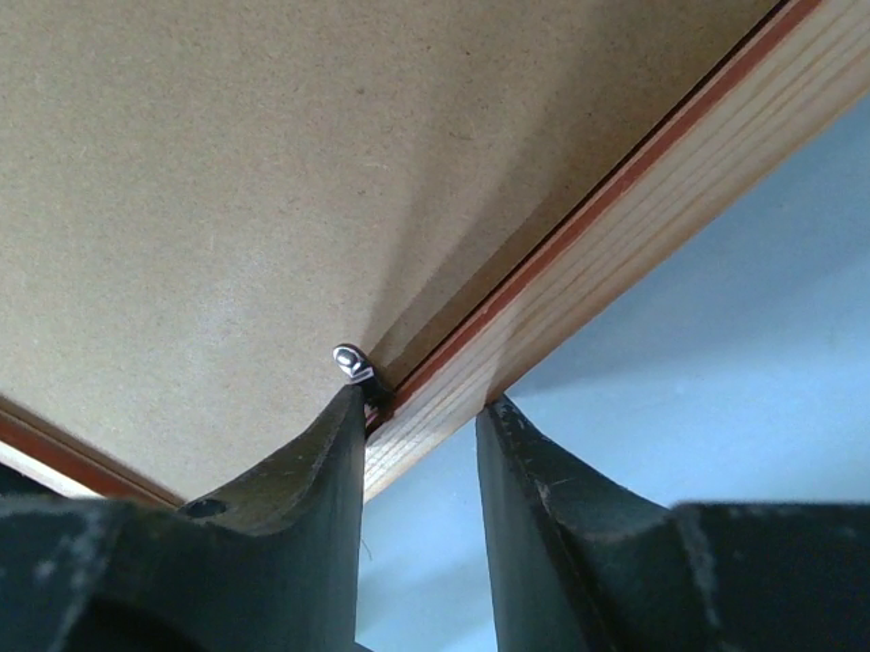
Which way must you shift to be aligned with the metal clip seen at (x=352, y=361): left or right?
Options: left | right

left

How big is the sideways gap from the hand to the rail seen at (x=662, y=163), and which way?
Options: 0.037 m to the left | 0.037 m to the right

0.037 m to the right

